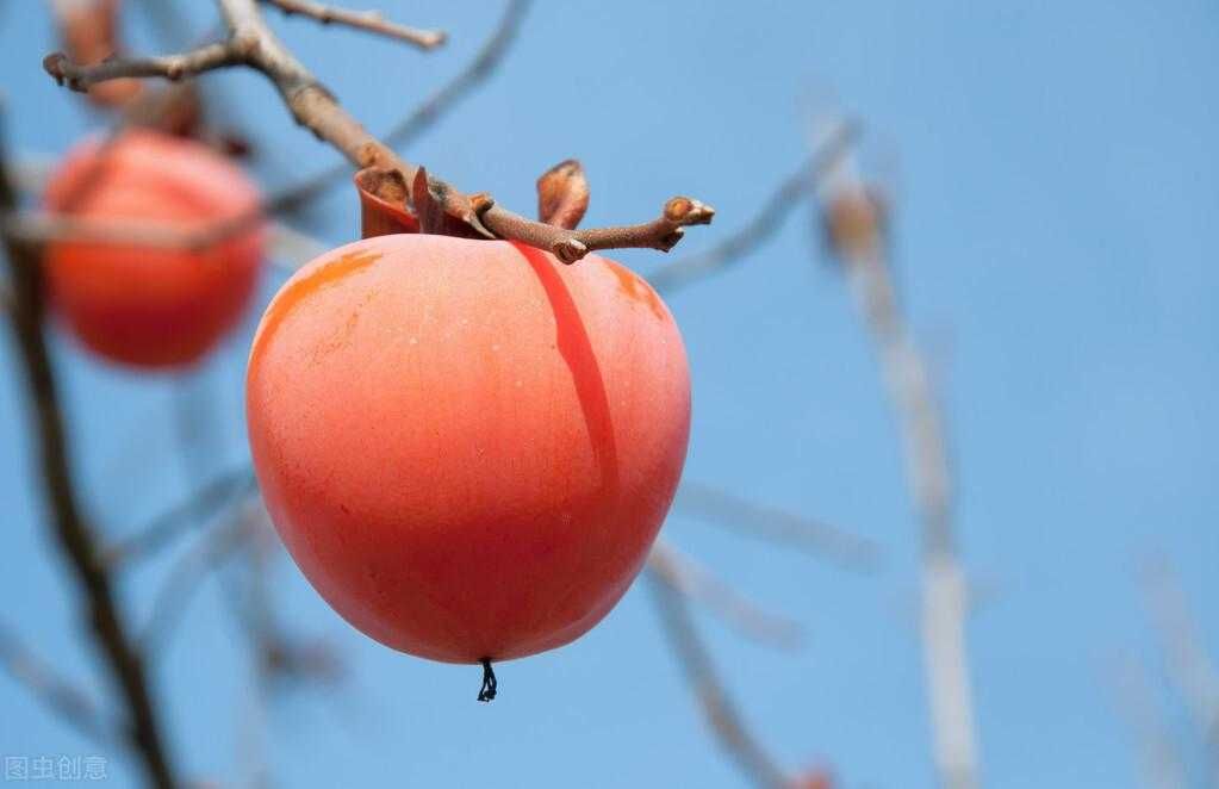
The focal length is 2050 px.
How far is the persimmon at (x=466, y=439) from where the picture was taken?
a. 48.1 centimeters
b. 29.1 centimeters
b.

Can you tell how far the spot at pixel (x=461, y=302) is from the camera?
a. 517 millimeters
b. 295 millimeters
b.

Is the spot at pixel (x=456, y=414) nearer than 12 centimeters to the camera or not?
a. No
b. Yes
a.

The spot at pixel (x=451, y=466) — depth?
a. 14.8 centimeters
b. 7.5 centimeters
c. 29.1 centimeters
c.

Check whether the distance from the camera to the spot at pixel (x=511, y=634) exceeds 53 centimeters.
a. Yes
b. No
b.

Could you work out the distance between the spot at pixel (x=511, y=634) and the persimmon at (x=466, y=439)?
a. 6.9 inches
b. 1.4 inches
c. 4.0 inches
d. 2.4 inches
b.

